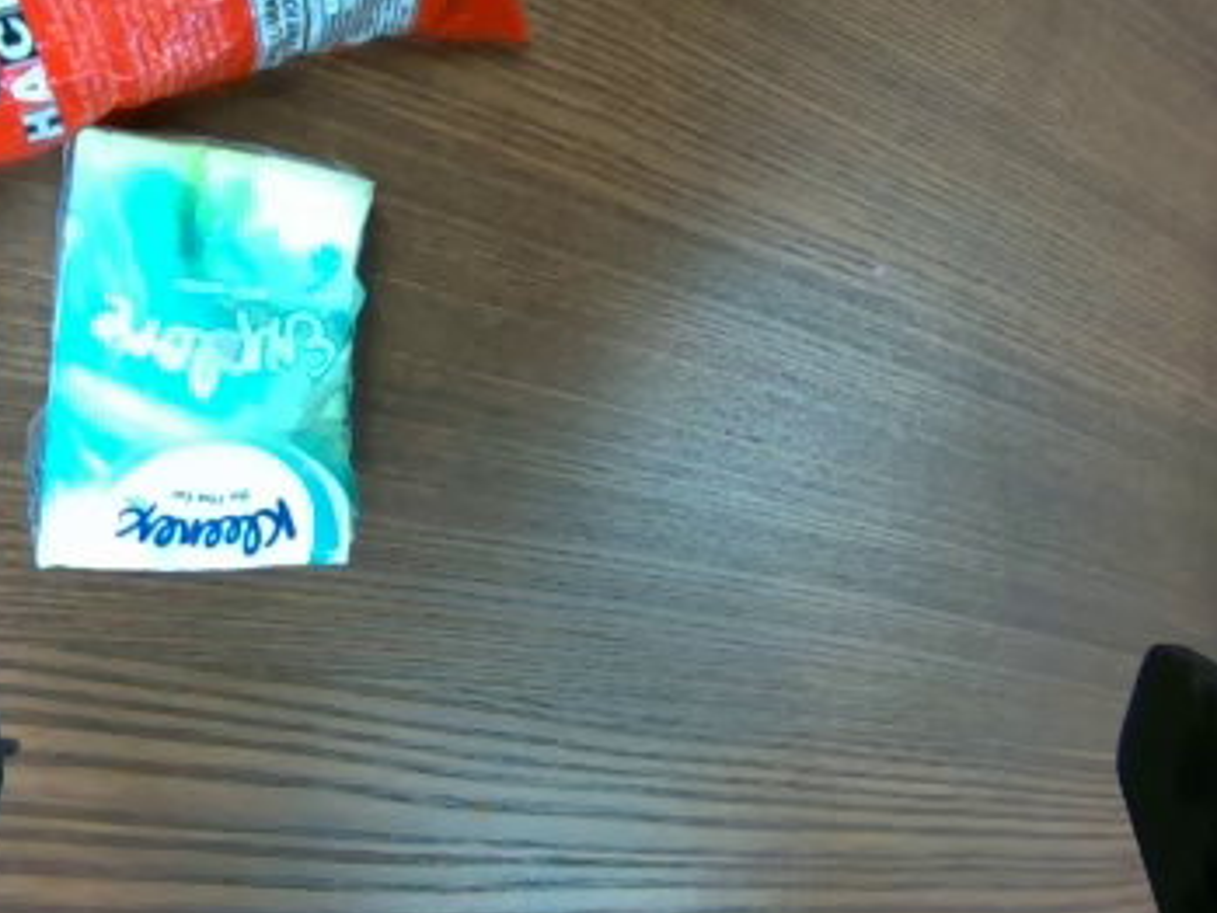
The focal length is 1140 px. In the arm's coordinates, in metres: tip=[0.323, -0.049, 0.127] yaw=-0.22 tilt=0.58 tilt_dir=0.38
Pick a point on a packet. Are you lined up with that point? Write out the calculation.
Packet: pixel (197, 479)
Where the gripper would land: (245, 425)
Offset right in the picture ≈ -0.008 m
Offset up in the picture ≈ -0.008 m
Picture right, in the arm's axes = (cos(yaw), sin(yaw)) = (cos(-0.22), sin(-0.22)) = (0.976, -0.218)
Picture up, in the arm's axes = (-sin(yaw), cos(yaw)) = (0.218, 0.976)
Move = offset right × picture right + offset up × picture up = -0.008 × (0.976, -0.218) + (-0.008) × (0.218, 0.976) = (-0.010, -0.006) m
Goal = tip + move = (0.323, -0.049) + (-0.010, -0.006) = (0.313, -0.055) m
Distance to move = √((-0.010)² + (-0.006)²) = 0.012 m
Lined up (within 0.02 m)? 0.012 < 0.02, so yes
